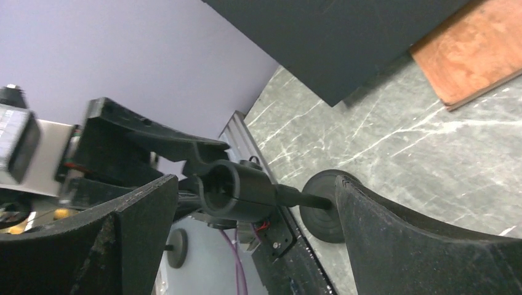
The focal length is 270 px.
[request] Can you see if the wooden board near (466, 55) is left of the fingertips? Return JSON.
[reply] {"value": false}
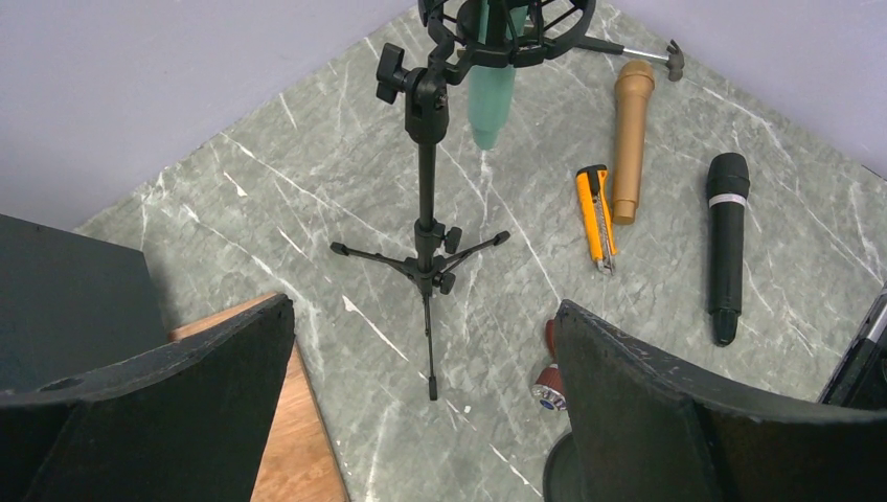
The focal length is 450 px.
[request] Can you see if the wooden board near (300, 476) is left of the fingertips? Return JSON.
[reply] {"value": true}
